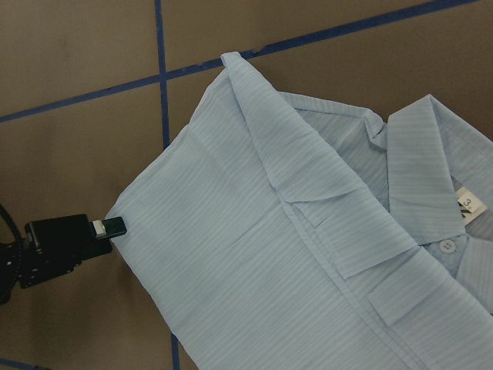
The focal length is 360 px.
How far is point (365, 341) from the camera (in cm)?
32.5
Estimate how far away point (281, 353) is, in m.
0.357
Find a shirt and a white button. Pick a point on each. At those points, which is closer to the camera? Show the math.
Shirt: pixel (269, 257), depth ≈ 37.8 cm
White button: pixel (447, 246), depth ≈ 30.0 cm
Depths: 30.0 < 37.8
Closer to the camera: white button
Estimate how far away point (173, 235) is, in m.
0.425
